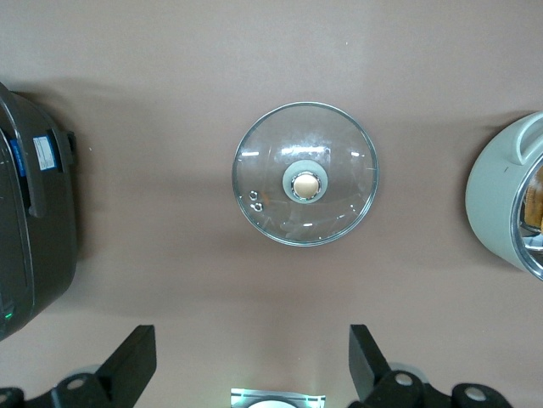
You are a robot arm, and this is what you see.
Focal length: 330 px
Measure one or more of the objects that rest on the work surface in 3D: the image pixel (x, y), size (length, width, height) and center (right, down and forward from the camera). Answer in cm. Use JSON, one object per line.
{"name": "round glass lid", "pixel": [305, 173], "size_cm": [23.3, 23.1, 5.9], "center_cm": [5.6, -3.6, 51.7]}

